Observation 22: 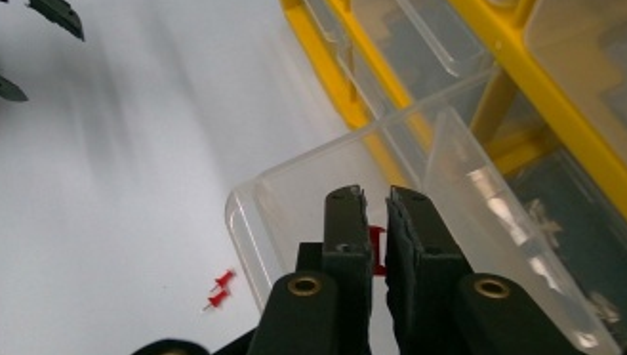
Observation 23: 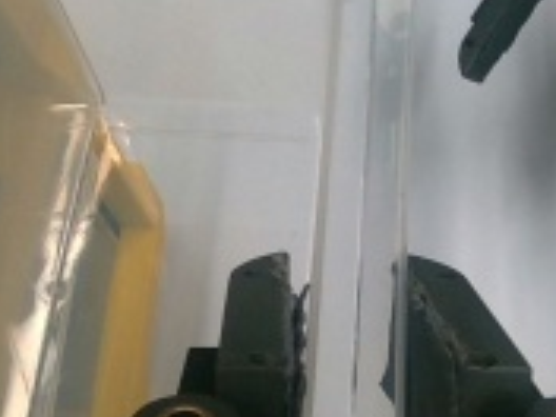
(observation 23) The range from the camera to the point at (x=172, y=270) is 30.6 cm.
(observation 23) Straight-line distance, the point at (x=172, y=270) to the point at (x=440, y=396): 23.6 cm.
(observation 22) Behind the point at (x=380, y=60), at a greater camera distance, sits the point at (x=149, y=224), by 10.6 cm.
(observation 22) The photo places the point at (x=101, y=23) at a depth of 45.2 cm.
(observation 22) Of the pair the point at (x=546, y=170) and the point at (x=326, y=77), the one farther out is the point at (x=326, y=77).
